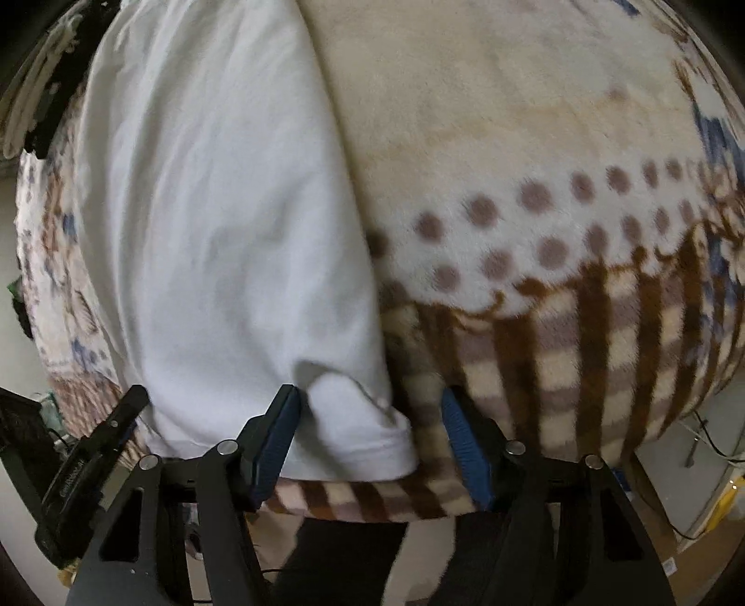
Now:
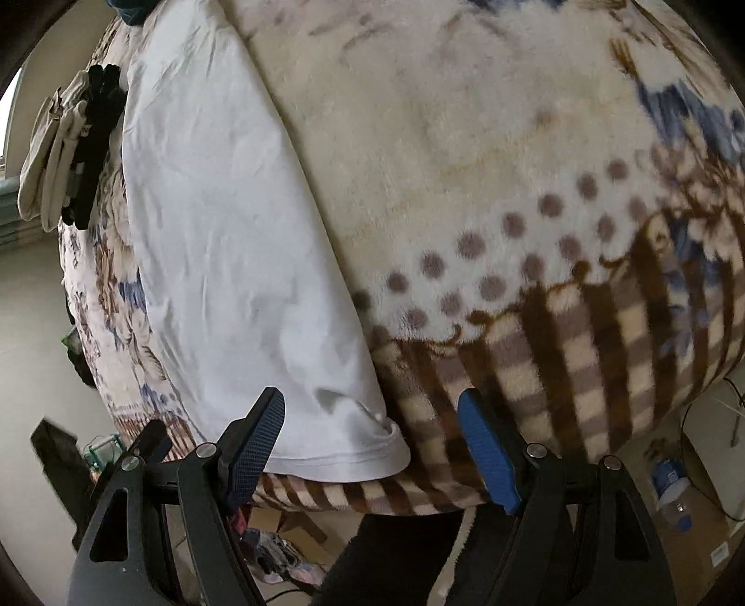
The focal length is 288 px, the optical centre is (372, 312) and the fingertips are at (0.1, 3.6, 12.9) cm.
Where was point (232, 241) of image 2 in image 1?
[201, 157]
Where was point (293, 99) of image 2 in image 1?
[326, 2]
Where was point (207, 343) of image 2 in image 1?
[148, 291]
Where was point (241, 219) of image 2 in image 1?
[223, 128]
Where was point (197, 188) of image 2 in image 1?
[170, 95]
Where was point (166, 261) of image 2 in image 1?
[112, 190]
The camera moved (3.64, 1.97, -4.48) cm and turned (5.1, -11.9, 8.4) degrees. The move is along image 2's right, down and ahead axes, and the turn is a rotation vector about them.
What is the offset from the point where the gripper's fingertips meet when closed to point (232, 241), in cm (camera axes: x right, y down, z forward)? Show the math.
Match in image 1: (201, 157)
Lens distortion: too large to triangulate
Depth by eye: about 18.7 cm
Right of the camera: about -10.2 cm
Down from the camera: about -5.1 cm
From the fingertips = (right, down, depth) - fingertips = (-10.2, -5.1, 18.7) - (0.1, 3.6, 12.9) = (-10.3, -8.7, 5.8) cm
Would the fingertips close on that exact spot? no
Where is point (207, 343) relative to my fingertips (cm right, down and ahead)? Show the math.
Match in image 1: (148, 291)
Lens distortion: too large to triangulate
Depth by eye: about 22.5 cm
Right of the camera: about -14.7 cm
Down from the camera: about 2.8 cm
From the fingertips = (right, down, depth) - fingertips = (-14.7, 2.8, 22.5) - (0.1, 3.6, 12.9) = (-14.8, -0.8, 9.6) cm
Would the fingertips close on that exact spot? no
